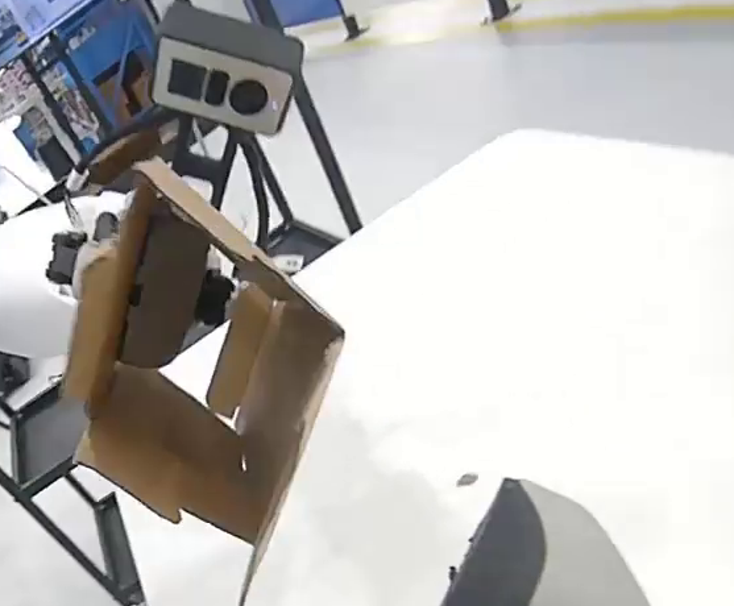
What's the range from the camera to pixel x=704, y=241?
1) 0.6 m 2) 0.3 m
1) 0.6 m

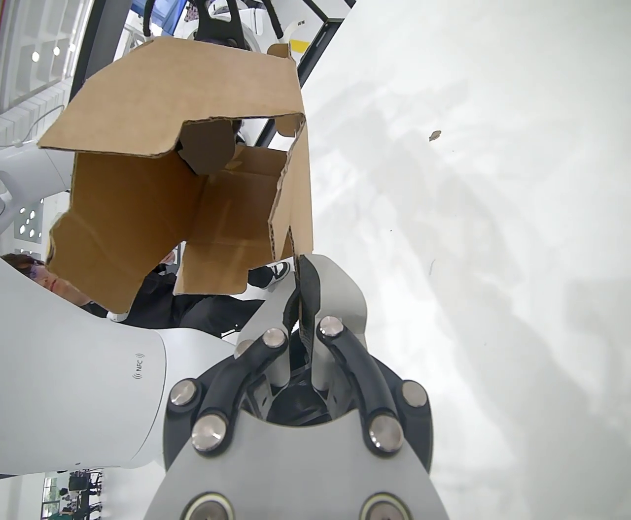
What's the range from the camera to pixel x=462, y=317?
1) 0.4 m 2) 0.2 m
2) 0.2 m

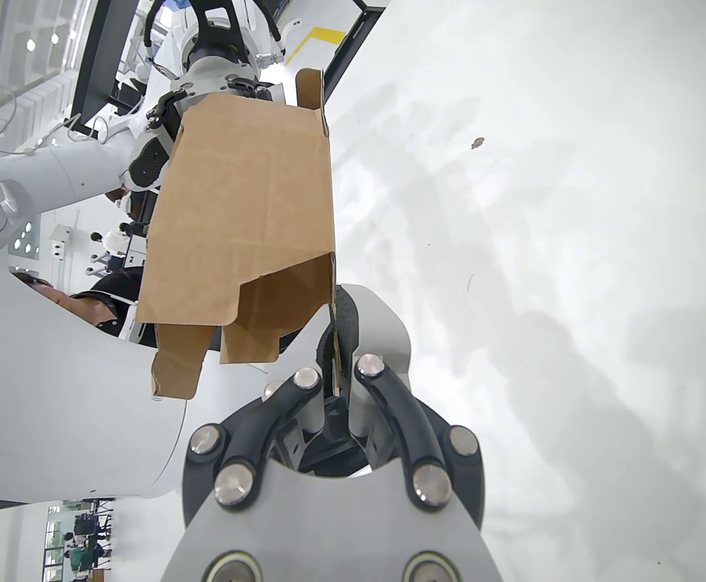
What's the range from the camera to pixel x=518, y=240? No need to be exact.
0.2 m.

